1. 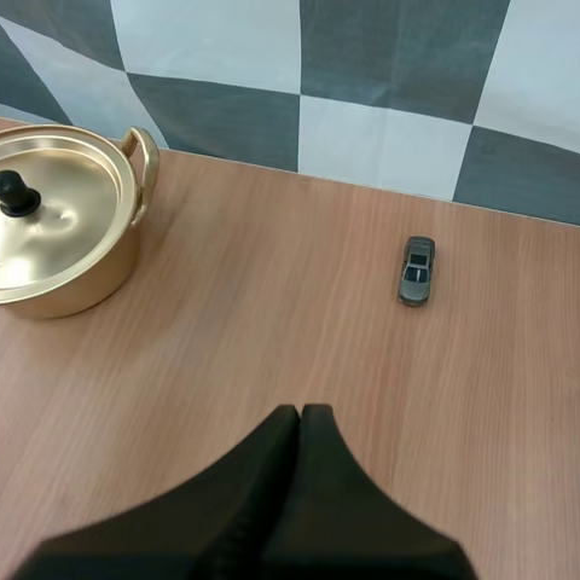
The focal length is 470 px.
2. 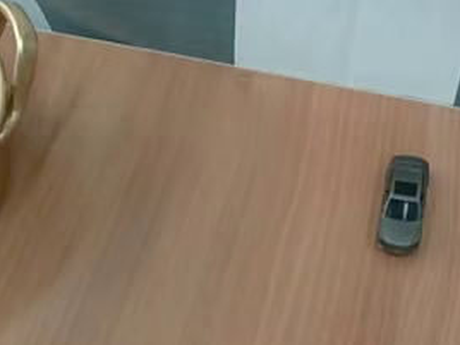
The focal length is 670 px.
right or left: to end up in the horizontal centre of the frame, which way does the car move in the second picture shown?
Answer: Left.
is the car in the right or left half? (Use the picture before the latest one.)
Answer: Right.
